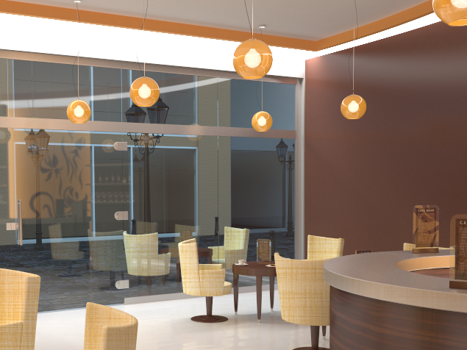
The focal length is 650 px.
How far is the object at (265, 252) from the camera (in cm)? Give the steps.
Edge pixels: (264, 238), (264, 262)
Real size ≈ 30.6 cm
Apparent size = 262 - 238 = 24 px
Depth = focal length × real size / apparent size = 650 × 30.6 / 24 = 828.8 cm
